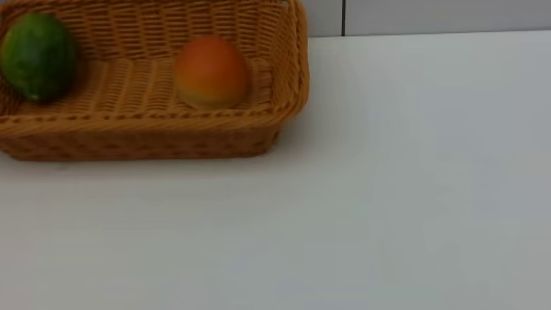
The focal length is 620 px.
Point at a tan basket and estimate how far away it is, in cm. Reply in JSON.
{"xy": [141, 130], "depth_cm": 48.3}
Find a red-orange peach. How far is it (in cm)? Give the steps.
Location: (211, 72)
Edge pixels: (174, 71), (247, 71)
Apparent size = 247 − 174 = 73 px
Physical size ≈ 6.5 cm
Distance from the camera = focal length × physical size ÷ apparent size = 620 × 6.5 ÷ 73 = 55.2 cm
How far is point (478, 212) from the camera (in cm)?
49.1
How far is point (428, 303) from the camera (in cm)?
43.3
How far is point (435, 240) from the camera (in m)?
0.472
